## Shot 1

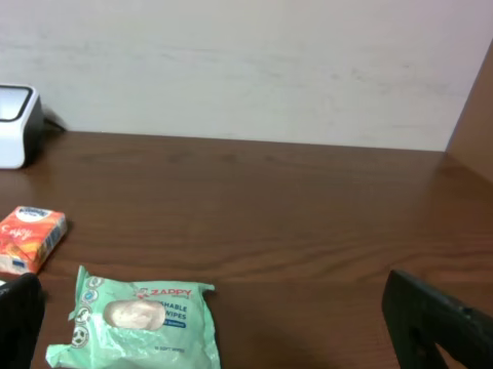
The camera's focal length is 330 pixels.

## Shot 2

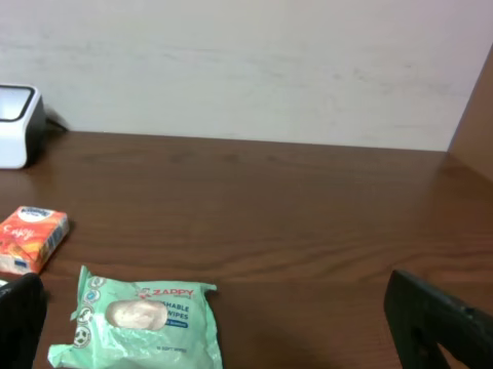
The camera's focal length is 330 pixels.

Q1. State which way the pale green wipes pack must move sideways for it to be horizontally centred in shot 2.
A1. right

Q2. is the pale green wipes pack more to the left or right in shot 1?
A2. left

